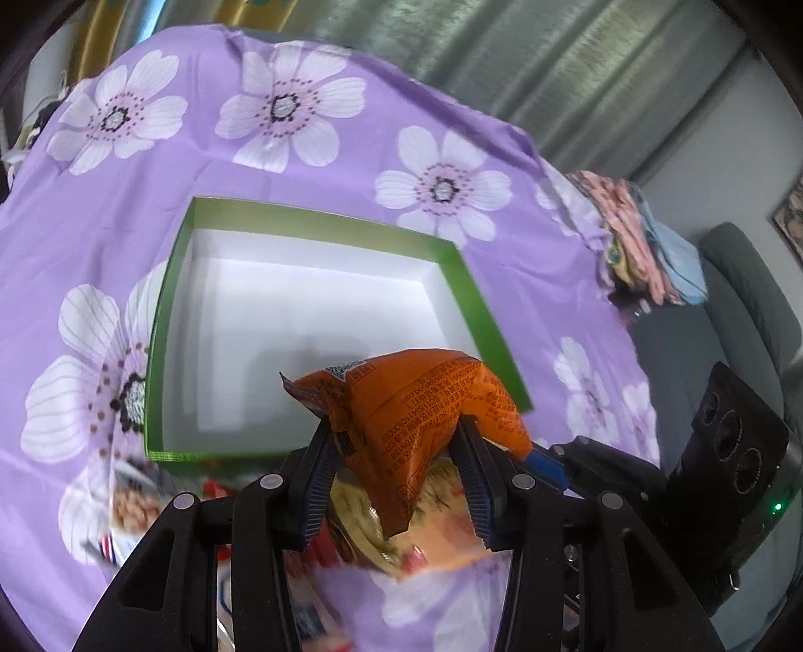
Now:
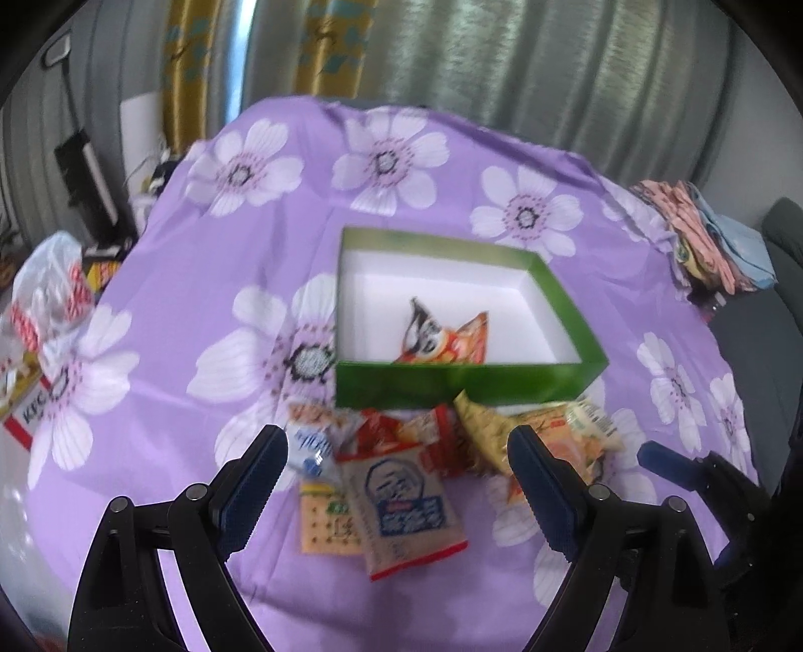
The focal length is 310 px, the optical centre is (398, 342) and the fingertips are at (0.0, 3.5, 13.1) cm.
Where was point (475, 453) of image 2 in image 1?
[352, 548]
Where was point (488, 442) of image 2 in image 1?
[368, 535]
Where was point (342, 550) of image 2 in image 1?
out of view
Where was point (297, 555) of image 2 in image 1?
out of view
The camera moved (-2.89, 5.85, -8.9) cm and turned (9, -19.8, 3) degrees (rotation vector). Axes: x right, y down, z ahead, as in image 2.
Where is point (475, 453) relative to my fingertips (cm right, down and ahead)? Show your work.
In image 1: (352, 548)
Lens distortion: too large to triangulate
Depth by eye: about 21.4 cm
Right of the camera: about 5.7 cm
Down from the camera: about 8.2 cm
Offset = (right, down, depth) - fingertips = (5.7, 8.2, 21.4) - (0.0, 3.5, 13.1) = (5.7, 4.7, 8.3) cm
Between the fingers? no
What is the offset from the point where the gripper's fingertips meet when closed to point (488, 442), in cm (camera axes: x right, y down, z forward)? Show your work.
In image 1: (368, 535)
Lens distortion: too large to triangulate
Depth by eye: about 21.3 cm
Right of the camera: about 6.6 cm
Down from the camera: about 7.3 cm
Offset = (right, down, depth) - fingertips = (6.6, 7.3, 21.3) - (0.0, 3.5, 13.1) = (6.6, 3.8, 8.2) cm
Between the fingers? no
